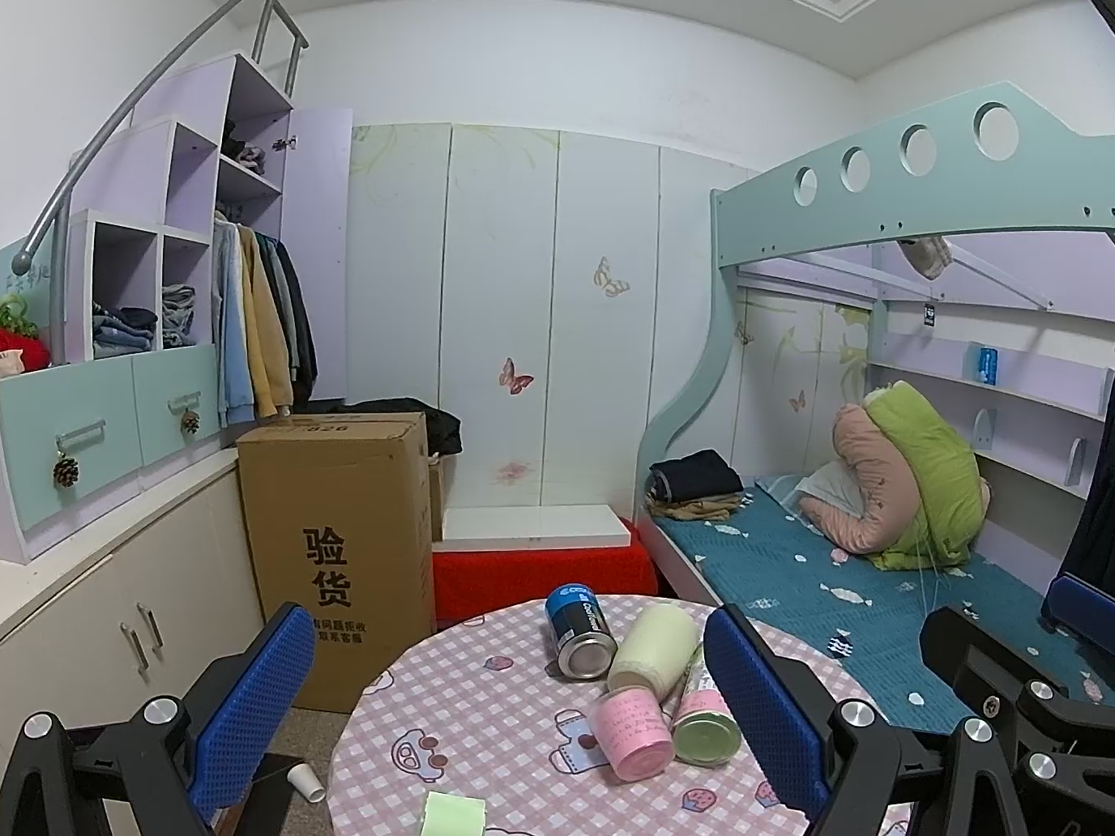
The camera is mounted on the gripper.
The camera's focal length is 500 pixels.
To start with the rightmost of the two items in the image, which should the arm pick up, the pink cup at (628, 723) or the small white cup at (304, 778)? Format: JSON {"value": "the pink cup"}
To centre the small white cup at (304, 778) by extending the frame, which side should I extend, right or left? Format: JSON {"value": "left"}
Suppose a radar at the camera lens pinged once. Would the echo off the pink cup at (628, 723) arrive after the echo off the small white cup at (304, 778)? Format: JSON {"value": "no"}
